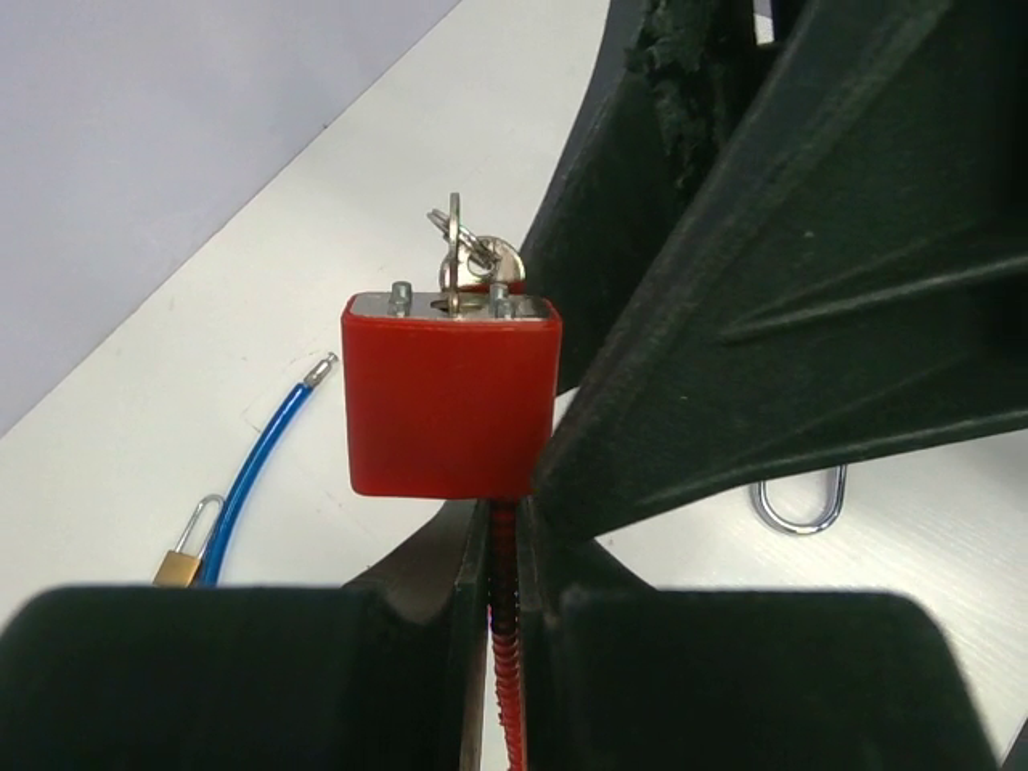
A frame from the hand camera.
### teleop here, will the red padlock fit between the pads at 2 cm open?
No.

